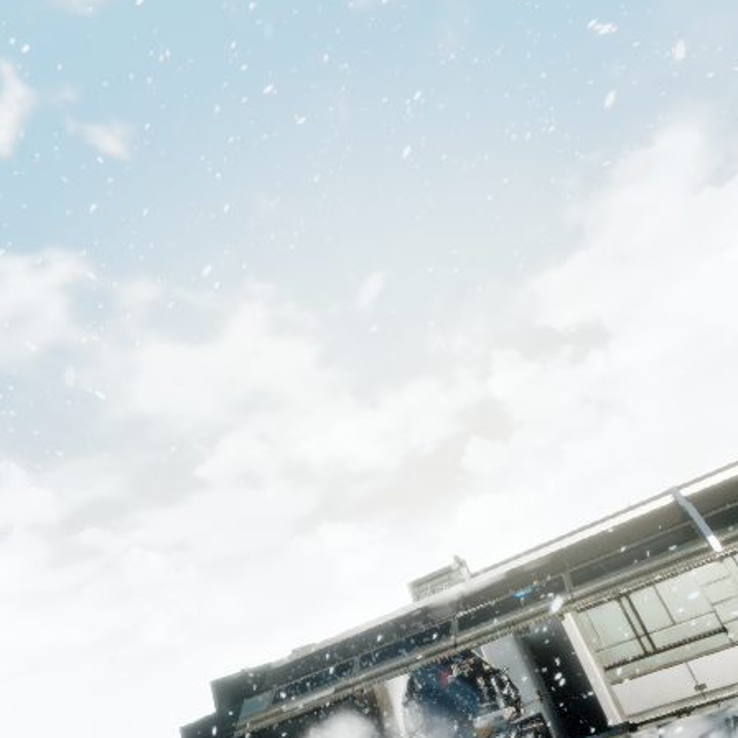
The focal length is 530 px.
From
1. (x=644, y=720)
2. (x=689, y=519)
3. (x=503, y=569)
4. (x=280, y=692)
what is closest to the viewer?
(x=644, y=720)

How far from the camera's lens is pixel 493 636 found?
13835 mm

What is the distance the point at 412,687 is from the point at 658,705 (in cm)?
640

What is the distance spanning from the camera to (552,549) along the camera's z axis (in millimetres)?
16338

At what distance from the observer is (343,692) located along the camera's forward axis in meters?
15.3

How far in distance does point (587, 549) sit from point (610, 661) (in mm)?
3637

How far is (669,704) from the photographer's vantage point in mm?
11354

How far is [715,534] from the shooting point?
41.0 ft

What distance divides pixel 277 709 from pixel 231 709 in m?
2.49

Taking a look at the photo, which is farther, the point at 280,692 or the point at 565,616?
the point at 280,692

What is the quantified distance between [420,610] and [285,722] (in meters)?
5.50

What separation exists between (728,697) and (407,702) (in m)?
7.97

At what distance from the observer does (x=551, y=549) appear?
1637 cm

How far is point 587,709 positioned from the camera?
12179 mm

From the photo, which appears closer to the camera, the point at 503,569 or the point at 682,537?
the point at 503,569

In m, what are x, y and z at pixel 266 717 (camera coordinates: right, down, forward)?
(-3.39, 11.64, 16.43)

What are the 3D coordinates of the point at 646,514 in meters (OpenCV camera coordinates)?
(8.30, 4.51, 15.17)

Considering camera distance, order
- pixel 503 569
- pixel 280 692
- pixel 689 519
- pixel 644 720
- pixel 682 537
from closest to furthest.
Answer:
pixel 644 720, pixel 689 519, pixel 503 569, pixel 682 537, pixel 280 692

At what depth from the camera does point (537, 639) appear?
43.2 feet

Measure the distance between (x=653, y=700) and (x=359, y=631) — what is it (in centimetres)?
1010

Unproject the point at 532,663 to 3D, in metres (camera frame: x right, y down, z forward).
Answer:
(4.27, 7.77, 12.93)

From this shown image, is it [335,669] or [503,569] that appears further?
[335,669]

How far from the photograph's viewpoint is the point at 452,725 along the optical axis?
63.1ft
